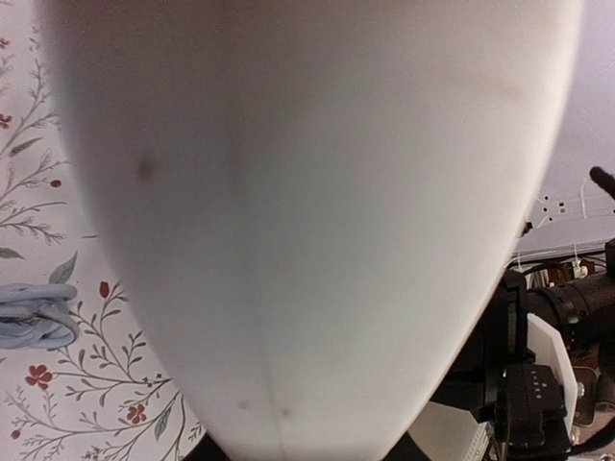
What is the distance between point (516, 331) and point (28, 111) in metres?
0.352

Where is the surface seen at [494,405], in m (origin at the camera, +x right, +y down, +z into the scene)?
(0.108, 0.103, 0.146)

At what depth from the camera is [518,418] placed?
8.2 centimetres

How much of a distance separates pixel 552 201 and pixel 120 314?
2.670 feet

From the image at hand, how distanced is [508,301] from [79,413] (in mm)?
282

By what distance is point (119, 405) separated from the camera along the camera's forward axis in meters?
0.188

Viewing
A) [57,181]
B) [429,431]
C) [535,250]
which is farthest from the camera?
[535,250]

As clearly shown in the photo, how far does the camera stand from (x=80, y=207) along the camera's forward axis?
198 millimetres

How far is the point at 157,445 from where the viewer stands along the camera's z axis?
0.643ft

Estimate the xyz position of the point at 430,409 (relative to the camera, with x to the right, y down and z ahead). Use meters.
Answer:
(0.196, 0.285, 0.429)

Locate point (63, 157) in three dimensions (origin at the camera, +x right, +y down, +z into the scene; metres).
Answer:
(-0.177, -0.051, 0.193)

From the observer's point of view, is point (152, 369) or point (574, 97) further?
point (574, 97)

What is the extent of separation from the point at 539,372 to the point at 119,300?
0.252 meters

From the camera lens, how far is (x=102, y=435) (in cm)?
17.3

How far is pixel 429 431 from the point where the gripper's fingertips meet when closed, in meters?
0.468

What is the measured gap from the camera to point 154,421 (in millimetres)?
201

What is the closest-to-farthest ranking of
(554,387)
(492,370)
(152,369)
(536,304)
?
1. (554,387)
2. (492,370)
3. (536,304)
4. (152,369)

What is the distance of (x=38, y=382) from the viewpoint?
15.4cm

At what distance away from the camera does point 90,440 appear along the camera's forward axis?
0.543ft

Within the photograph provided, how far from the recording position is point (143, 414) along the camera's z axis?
7.76 inches

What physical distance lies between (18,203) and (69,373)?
123 millimetres

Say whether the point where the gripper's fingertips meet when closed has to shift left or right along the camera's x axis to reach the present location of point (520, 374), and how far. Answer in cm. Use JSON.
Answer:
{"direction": "right", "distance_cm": 8.9}

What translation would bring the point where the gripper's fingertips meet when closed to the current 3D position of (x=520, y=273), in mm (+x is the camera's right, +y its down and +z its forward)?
(117, -27, 58)

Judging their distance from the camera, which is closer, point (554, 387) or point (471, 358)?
point (554, 387)

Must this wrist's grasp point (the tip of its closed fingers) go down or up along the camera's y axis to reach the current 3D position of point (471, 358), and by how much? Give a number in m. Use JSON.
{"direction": "down", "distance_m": 0.018}

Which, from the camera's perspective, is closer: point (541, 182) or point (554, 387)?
point (554, 387)

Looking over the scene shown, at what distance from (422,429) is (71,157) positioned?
54.5 cm
